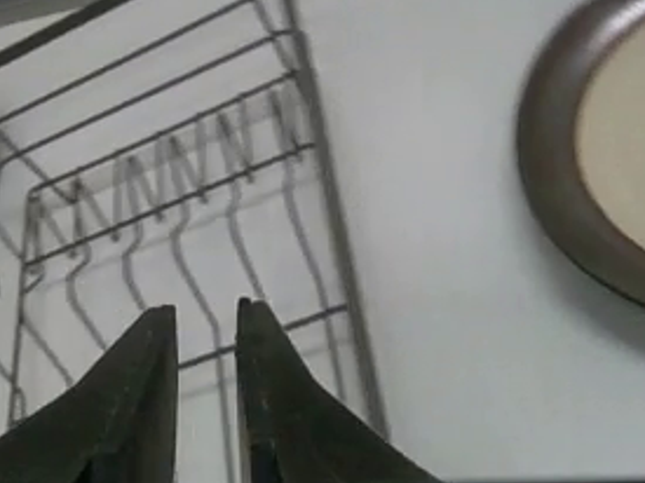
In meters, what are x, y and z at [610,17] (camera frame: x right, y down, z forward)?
(0.147, -0.116, 0.486)

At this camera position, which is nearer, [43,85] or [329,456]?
[329,456]

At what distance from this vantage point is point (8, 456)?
85mm

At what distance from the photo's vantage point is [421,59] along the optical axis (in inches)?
21.86

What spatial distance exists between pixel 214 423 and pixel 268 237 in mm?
113

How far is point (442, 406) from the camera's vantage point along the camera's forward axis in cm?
43.1

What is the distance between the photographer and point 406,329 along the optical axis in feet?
1.51

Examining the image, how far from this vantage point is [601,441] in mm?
397

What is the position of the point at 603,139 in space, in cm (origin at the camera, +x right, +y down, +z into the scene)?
(13.9, -5.1, 47.2)

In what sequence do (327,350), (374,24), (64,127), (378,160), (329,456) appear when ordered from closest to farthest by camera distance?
(329,456), (327,350), (378,160), (374,24), (64,127)

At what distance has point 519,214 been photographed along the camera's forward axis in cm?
47.2

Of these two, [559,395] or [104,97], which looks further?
[104,97]

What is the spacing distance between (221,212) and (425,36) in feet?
0.53

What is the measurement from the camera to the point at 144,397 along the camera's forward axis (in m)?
0.10

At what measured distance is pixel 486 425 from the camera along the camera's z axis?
1.373 ft

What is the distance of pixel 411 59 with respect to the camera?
55.8 cm

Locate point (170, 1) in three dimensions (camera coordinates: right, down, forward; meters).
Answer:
(-0.118, -0.186, 0.704)

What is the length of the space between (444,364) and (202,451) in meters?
0.13

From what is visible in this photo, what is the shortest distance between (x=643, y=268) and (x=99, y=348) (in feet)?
0.98

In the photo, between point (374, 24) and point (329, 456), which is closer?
point (329, 456)

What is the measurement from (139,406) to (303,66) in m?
0.50

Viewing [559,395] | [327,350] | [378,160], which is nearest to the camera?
[559,395]

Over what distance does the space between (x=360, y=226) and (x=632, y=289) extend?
155 millimetres
